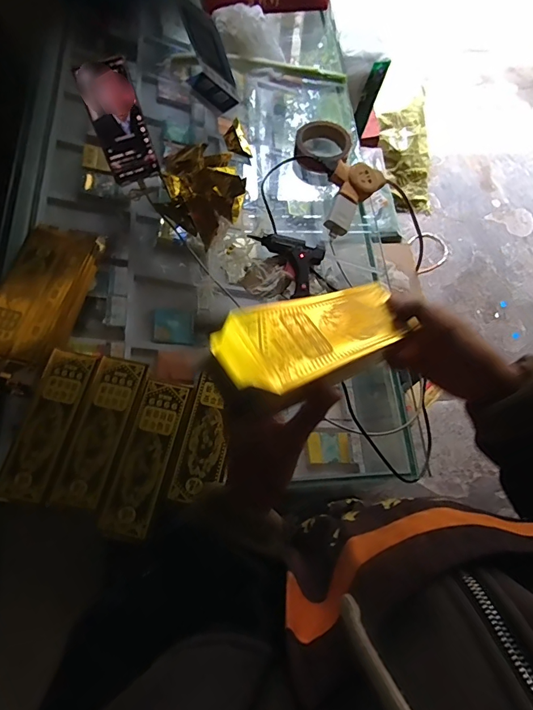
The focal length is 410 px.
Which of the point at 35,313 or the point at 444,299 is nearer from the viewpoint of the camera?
the point at 35,313

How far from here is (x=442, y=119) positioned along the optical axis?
2.031m

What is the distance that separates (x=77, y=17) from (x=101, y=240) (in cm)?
55.2

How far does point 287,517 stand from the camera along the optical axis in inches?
18.10

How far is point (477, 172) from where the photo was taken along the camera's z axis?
1758 millimetres

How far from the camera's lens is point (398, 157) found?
5.181 ft

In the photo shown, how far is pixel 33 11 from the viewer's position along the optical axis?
3.223 feet

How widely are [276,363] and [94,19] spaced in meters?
0.993

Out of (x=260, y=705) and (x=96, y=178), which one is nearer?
(x=260, y=705)

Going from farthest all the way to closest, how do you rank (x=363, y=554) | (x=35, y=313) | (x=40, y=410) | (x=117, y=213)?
1. (x=117, y=213)
2. (x=35, y=313)
3. (x=40, y=410)
4. (x=363, y=554)

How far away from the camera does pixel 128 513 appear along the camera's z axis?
476 millimetres

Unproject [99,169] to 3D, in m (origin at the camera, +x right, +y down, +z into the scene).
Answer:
(-0.307, -0.341, 0.752)

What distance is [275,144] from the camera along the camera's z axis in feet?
3.436

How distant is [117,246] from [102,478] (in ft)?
1.325

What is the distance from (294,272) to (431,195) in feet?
4.466

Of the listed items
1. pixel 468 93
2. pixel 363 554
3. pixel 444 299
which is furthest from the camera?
pixel 468 93

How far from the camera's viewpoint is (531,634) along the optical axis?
19.2 cm

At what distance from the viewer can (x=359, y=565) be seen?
0.272 m

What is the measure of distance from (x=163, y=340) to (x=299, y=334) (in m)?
0.435

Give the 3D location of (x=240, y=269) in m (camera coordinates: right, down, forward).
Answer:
(-0.041, -0.137, 0.653)

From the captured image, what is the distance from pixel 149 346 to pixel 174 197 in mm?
243

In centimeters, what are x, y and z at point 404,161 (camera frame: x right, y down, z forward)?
(53.6, -75.7, 159.6)

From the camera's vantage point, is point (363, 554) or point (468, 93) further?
point (468, 93)
